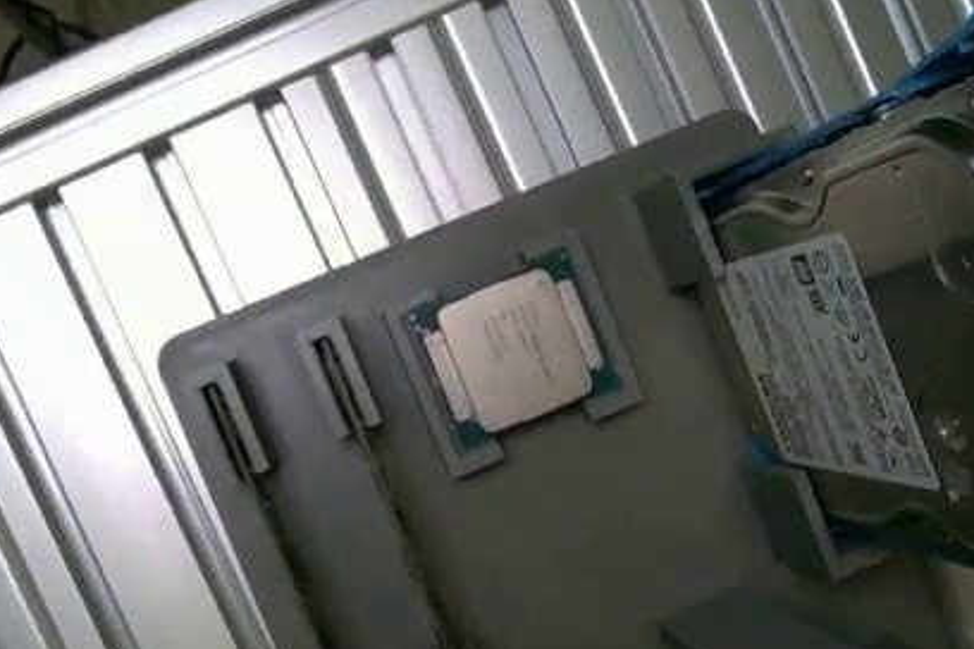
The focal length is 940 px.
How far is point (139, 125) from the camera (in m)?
0.307
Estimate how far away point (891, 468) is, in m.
0.222
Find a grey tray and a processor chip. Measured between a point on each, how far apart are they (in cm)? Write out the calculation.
Grey tray: pixel (631, 564), depth ≈ 30.3 cm
Processor chip: pixel (519, 354), depth ≈ 28.8 cm
Gap in the image plane ≈ 7.7 cm
Depth gap = 30.3 − 28.8 = 1.5 cm
Distance = √(gap in the image plane² + depth gap²) = √(7.7² + 1.5²) = 7.8 cm
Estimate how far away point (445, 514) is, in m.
0.302
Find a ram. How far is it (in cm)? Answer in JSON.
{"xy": [395, 540], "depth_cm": 30.1}
